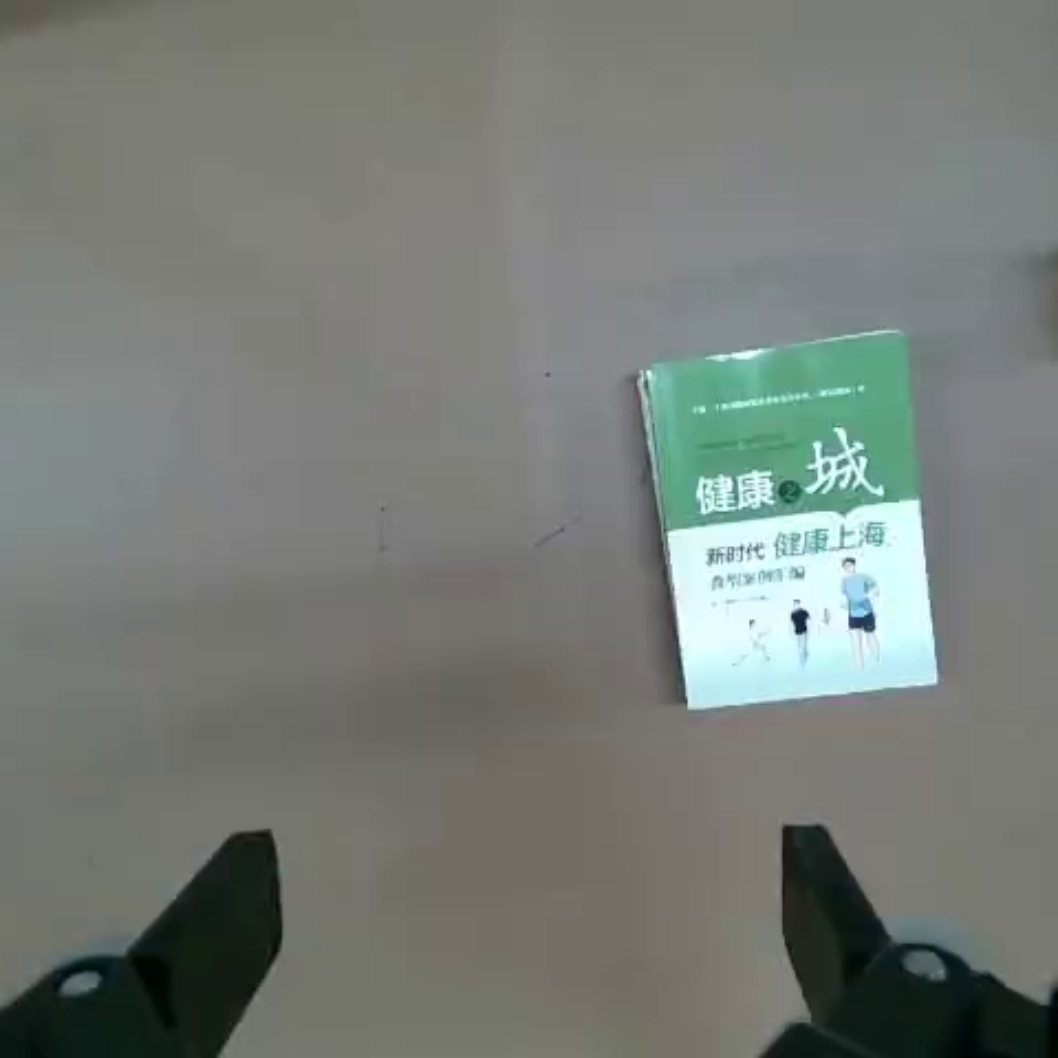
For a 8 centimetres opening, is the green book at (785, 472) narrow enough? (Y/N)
N
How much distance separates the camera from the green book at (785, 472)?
0.576 metres
